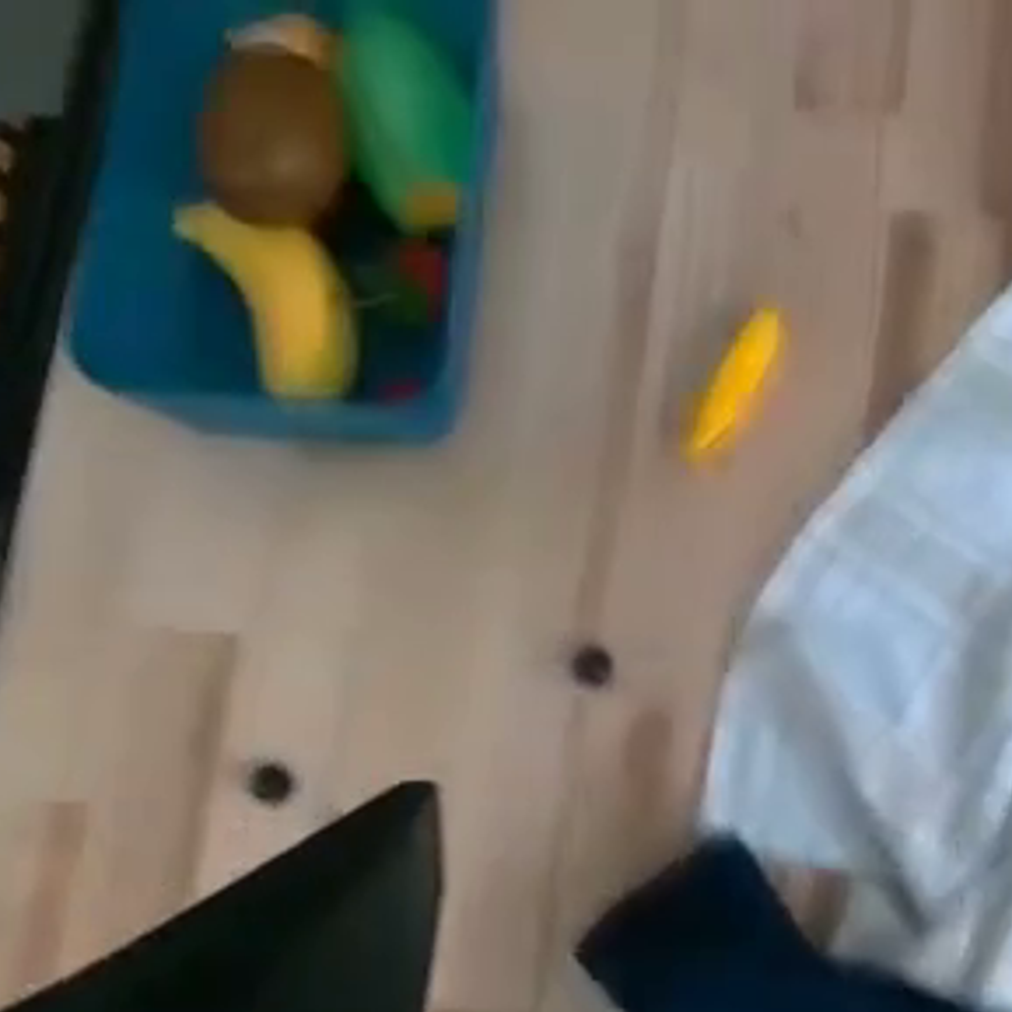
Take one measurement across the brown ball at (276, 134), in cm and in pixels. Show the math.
Physical size ≈ 4.8 cm
Endpoints: (201, 134), (344, 134)
Size in the image = 344 − 201 = 143 px
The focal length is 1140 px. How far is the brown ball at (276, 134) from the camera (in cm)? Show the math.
Distance = focal length × physical size / size in the image = 1140 × 4.8 / 143 = 38.3 cm
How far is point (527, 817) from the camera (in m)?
0.412
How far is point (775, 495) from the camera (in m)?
0.431
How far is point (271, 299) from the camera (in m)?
0.407
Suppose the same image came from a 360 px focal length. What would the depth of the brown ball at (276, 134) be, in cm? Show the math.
Distance = focal length × physical size / size in the image = 360 × 4.8 / 143 = 12.1 cm
